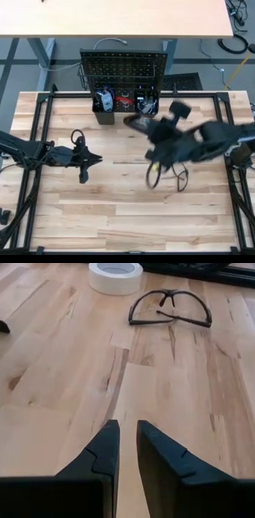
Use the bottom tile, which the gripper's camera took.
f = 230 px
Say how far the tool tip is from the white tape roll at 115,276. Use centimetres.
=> It measures 42.7 centimeters.
